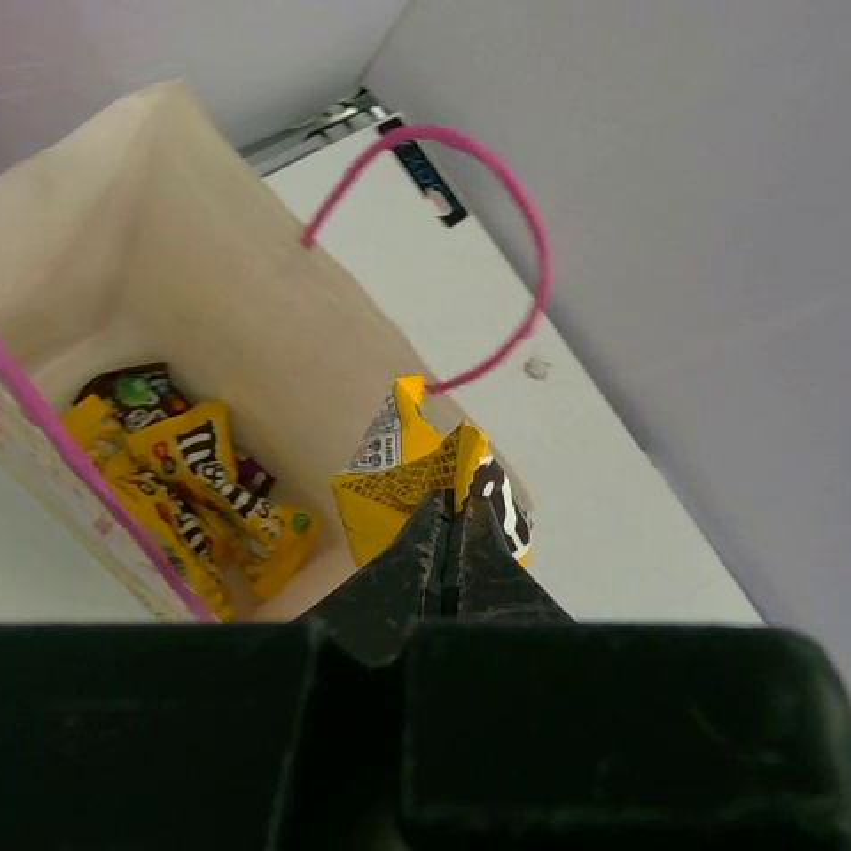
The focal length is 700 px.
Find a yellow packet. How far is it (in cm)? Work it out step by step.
Pixel: (188, 451)
Edges: (170, 418), (300, 566)
Apparent size = sqrt((300 - 170)^2 + (566 - 418)^2) = 197 px
True size ≈ 12.4 cm
Depth = focal length * true size / apparent size = 700 * 12.4 / 197 = 44.1 cm
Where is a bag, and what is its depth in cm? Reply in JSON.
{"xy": [133, 243], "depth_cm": 33.7}
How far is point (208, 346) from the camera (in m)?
0.400
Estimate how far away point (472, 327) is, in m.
0.637
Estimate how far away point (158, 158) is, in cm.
26.6
